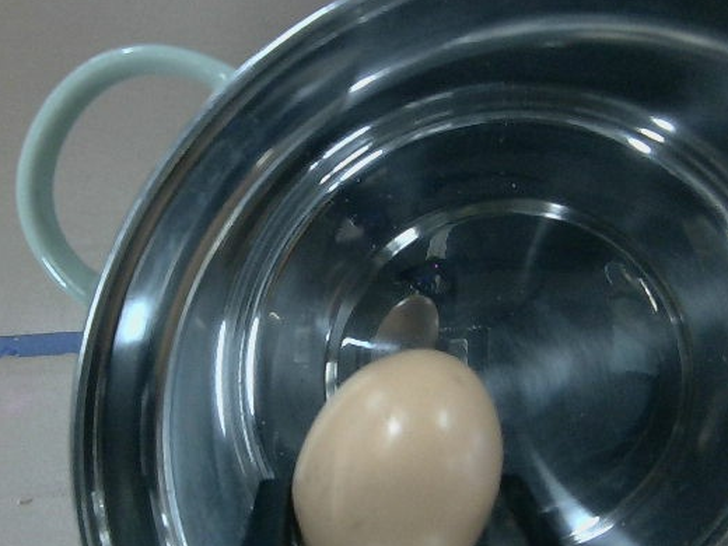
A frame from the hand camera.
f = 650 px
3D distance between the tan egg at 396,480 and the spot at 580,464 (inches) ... 5
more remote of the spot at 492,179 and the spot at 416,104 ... spot at 492,179
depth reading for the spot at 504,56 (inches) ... 7
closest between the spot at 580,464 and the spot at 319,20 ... spot at 319,20
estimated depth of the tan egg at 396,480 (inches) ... 6
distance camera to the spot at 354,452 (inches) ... 6
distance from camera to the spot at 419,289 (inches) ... 10
